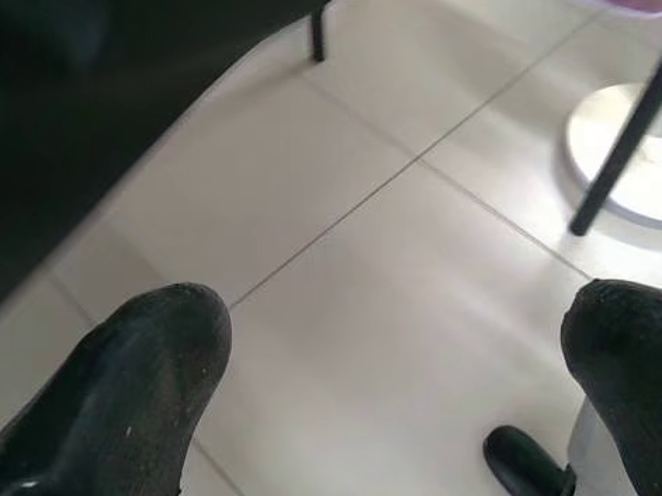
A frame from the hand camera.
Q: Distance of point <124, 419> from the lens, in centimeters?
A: approximately 6.5 centimeters
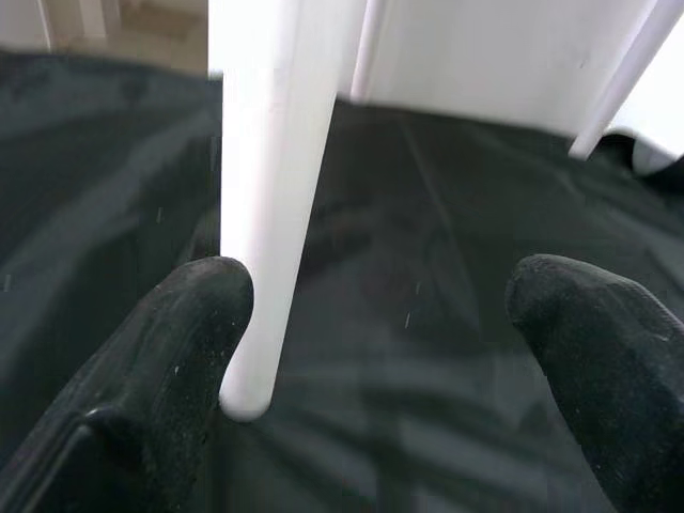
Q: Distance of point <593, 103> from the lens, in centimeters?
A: approximately 63.7 centimeters
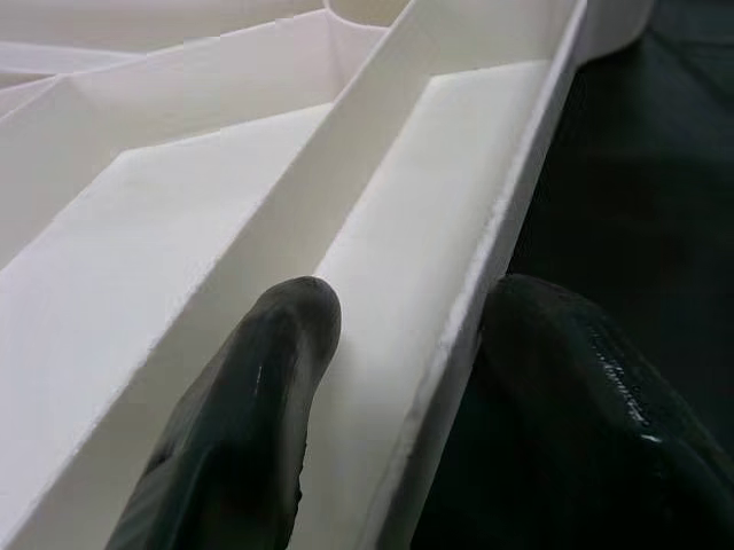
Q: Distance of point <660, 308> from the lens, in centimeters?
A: approximately 9.9 centimeters
